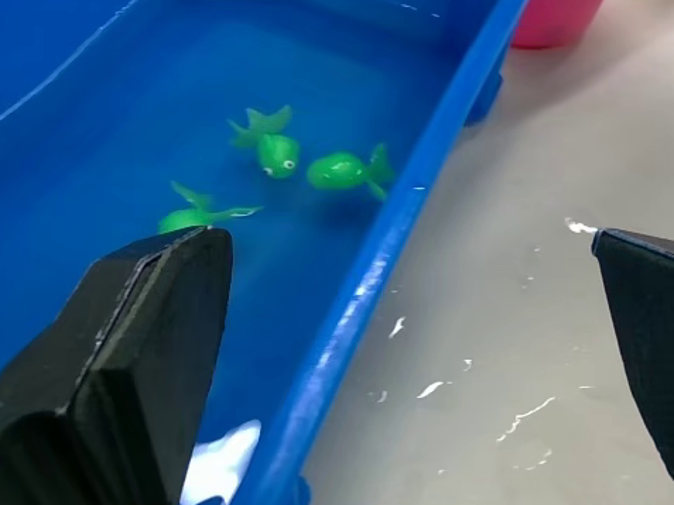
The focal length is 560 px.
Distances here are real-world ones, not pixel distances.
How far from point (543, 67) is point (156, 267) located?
310 mm

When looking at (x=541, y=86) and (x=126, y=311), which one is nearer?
(x=126, y=311)

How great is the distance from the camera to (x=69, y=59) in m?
0.252

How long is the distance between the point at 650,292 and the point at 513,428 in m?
0.139

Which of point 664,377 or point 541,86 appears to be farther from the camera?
point 541,86

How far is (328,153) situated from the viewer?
0.245 metres

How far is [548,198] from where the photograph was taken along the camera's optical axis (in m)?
0.265

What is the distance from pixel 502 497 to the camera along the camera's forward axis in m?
0.188

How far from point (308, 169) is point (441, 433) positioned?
0.118 meters

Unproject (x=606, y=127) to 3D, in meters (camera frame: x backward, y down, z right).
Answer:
(-0.298, -0.070, 0.149)

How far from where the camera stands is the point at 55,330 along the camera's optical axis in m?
0.063

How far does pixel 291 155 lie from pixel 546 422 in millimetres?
146

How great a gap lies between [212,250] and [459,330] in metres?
0.152

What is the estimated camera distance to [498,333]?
22.2cm

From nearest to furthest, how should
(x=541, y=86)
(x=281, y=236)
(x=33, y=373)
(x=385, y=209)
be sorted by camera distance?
(x=33, y=373) < (x=385, y=209) < (x=281, y=236) < (x=541, y=86)

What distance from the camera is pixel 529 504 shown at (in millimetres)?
187

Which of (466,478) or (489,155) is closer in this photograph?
(466,478)

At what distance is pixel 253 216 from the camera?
0.224 meters

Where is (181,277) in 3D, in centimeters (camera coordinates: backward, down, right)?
(-7.4, 0.3, -2.0)

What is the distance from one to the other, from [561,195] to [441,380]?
11.9 centimetres

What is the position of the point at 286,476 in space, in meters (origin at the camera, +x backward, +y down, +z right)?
(-0.117, 0.048, -0.011)

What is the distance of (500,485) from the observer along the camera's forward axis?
0.626 feet

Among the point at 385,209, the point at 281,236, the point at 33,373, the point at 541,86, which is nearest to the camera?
the point at 33,373
